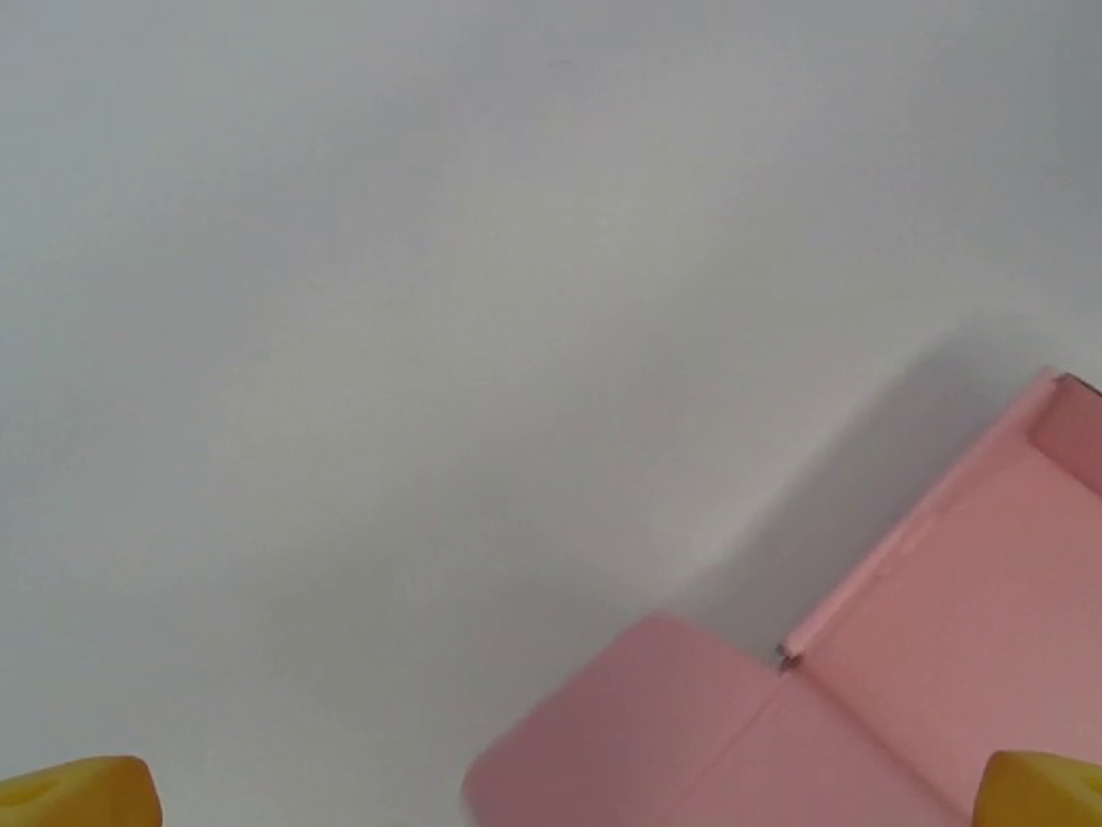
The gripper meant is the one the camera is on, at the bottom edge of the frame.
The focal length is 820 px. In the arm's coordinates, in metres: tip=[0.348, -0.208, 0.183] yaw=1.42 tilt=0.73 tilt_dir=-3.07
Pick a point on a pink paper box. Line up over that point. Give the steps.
Pink paper box: pixel (713, 821)
Spot straight below the gripper: (653, 742)
Error right in the picture ≈ 0.017 m
Error up in the picture ≈ -0.022 m
Picture right, in the arm's axes = (cos(yaw), sin(yaw)) = (cos(1.42), sin(1.42)) = (0.150, 0.989)
Picture up, in the arm's axes = (-sin(yaw), cos(yaw)) = (-0.989, 0.150)
Move = error right × picture right + error up × picture up = 0.017 × (0.150, 0.989) + (-0.022) × (-0.989, 0.150) = (0.024, 0.014) m
Target = tip + move = (0.348, -0.208) + (0.024, 0.014) = (0.372, -0.194) m
Distance to move = √(0.024² + 0.014²) = 0.028 m
Already lined up (within 0.02 m)? 0.028 ≥ 0.02, so no
